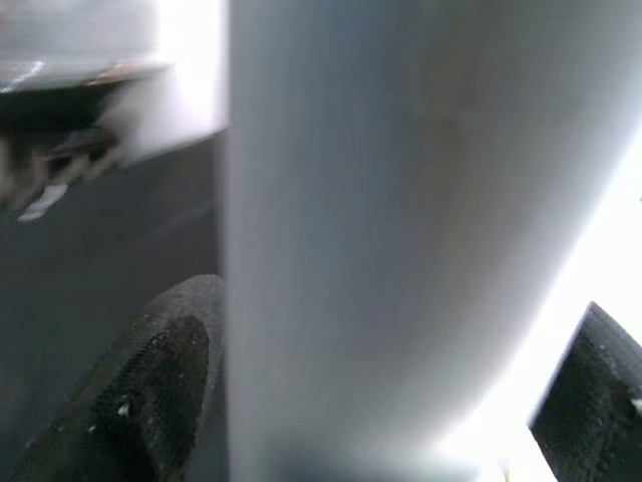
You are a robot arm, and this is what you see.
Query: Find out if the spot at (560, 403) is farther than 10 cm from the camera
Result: no
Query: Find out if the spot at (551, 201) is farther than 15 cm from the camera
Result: no
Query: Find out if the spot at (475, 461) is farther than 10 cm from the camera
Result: no
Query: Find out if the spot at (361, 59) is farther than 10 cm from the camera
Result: no
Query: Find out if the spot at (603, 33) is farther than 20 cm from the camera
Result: no
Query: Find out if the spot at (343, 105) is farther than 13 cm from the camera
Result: no
